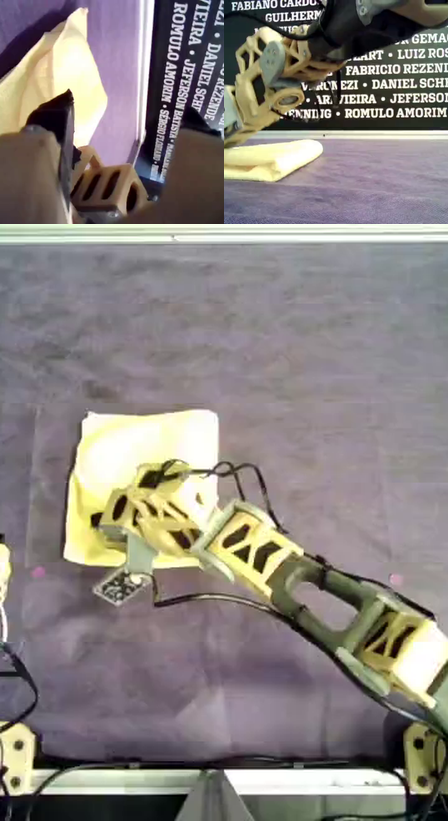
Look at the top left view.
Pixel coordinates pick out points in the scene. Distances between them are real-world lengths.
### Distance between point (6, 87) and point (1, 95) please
0.7 cm

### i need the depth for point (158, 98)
75.9 cm

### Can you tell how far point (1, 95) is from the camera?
14.8 cm

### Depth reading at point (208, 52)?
58.3 cm

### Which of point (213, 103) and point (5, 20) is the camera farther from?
Point (213, 103)

